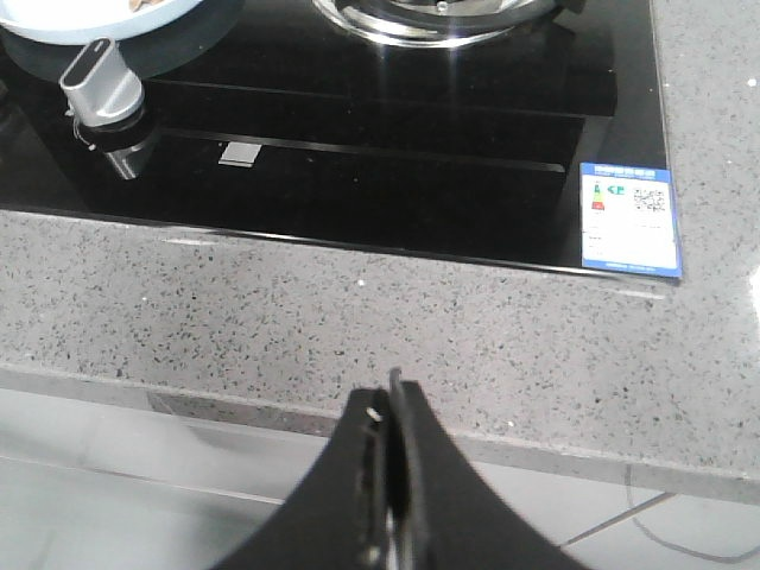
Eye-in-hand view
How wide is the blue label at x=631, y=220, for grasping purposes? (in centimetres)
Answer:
About 4.6 centimetres
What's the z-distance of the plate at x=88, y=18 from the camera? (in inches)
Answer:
About 15.3 inches
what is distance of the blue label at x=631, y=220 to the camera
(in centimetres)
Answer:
About 29.4 centimetres
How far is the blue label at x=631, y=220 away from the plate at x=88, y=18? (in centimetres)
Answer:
About 35.9 centimetres
